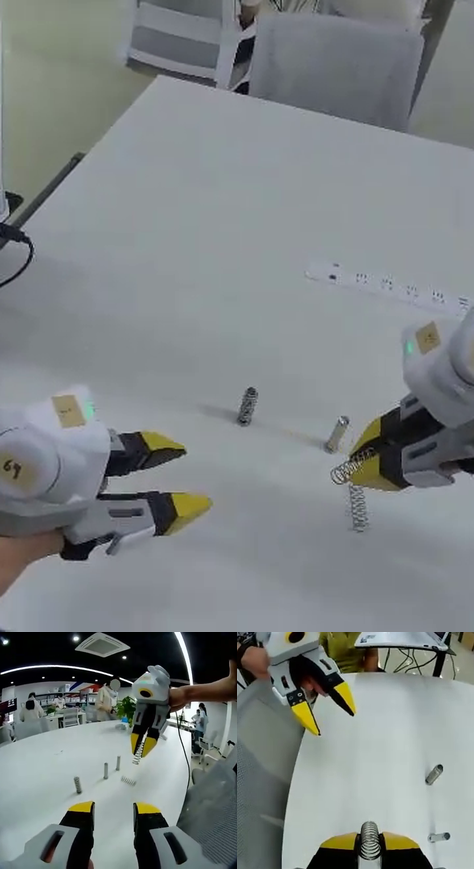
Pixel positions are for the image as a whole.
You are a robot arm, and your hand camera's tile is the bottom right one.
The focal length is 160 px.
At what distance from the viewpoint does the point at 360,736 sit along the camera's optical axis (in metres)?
0.337

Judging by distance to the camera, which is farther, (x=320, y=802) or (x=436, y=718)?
(x=436, y=718)

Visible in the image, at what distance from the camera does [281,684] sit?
0.584 ft

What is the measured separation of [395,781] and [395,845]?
0.197 m

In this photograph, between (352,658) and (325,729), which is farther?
(352,658)

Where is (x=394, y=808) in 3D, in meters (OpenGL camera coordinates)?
(0.065, -0.098, -0.244)

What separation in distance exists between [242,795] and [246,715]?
0.532 feet

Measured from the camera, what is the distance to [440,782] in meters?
0.261

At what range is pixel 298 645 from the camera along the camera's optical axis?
0.167 metres

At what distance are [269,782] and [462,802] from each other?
414 mm

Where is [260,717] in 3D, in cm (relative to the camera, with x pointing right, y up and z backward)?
(-21.0, 7.8, -29.4)

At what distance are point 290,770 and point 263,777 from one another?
0.248ft

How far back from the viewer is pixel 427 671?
186.0 centimetres

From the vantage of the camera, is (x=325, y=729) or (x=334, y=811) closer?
(x=334, y=811)

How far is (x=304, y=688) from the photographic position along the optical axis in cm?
22.4

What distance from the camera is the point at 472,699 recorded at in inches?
15.91

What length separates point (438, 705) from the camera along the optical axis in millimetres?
382
